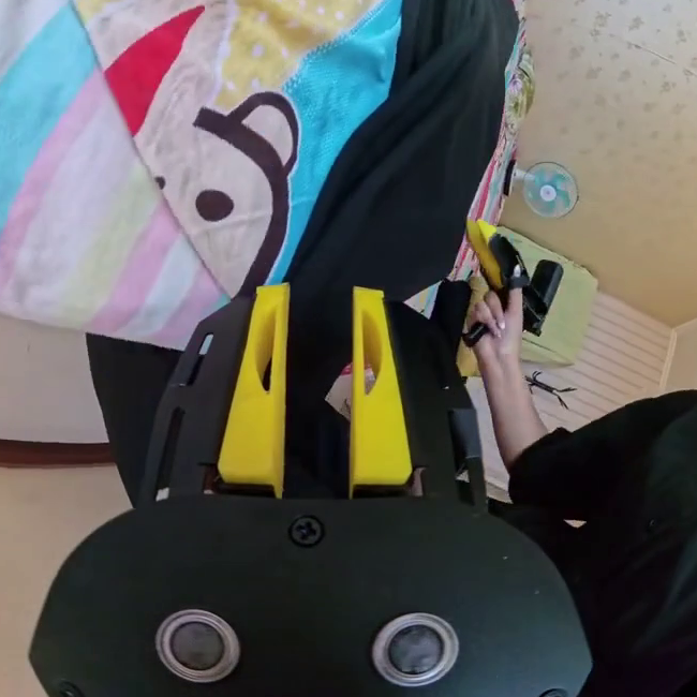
From this vantage point, how far off is the point at (384, 397)? Measure in centimeters. Just the number.
=> 8.4
please estimate depth for the point at (365, 413)
Measure in centimeters. Just the number.
=> 8.0
Need depth of the point at (233, 485) from the camera. Measure in centimeters. Just the number.
=> 6.5
